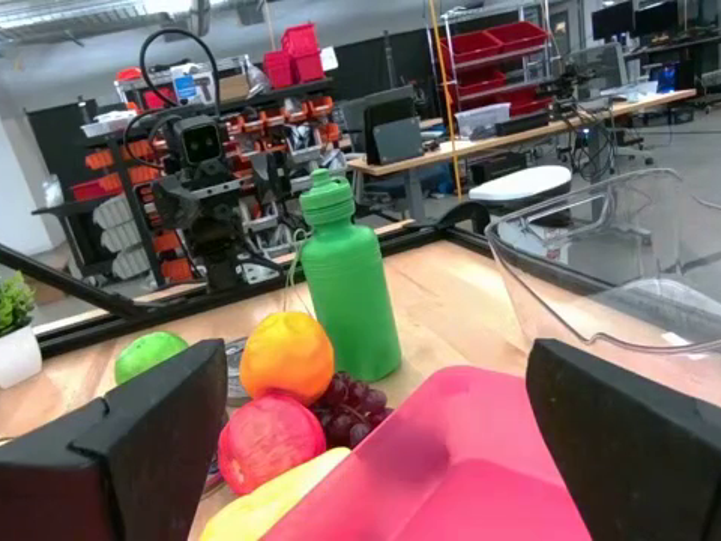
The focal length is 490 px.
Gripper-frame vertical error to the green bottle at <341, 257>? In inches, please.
It's 3 in down.
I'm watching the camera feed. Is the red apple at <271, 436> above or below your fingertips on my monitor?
The red apple at <271, 436> appears below the fingertips in the picture.
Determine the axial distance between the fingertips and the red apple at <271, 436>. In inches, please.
6 in forward.
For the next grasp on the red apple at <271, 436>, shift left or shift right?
Left, as far as I can tell.
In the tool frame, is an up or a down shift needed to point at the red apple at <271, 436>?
To aim directly at the red apple at <271, 436>, the end effector must shift, in its own frame, down.
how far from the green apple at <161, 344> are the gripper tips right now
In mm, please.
The gap is 399 mm.
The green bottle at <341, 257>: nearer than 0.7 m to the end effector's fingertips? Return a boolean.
True
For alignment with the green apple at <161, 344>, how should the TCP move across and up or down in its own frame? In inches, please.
The gripper should go 7 in left and 7 in down.
